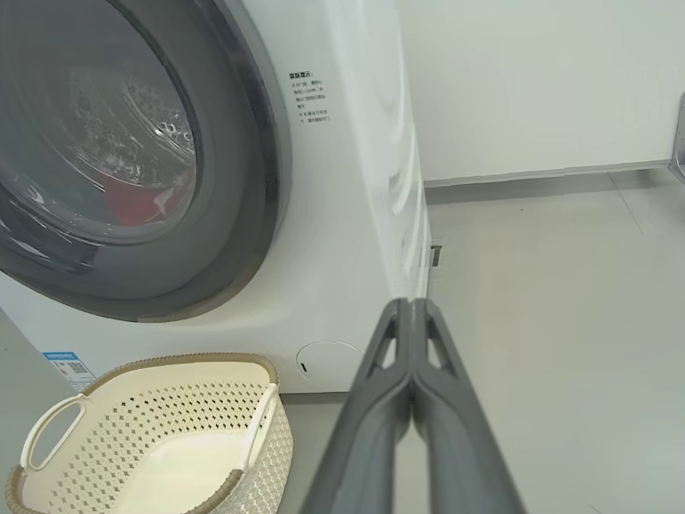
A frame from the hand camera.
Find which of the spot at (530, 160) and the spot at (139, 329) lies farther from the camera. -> spot at (530, 160)
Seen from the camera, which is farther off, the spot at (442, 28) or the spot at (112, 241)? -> spot at (442, 28)
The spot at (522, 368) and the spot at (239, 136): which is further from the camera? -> spot at (522, 368)
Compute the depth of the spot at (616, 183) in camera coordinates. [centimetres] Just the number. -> 109.0
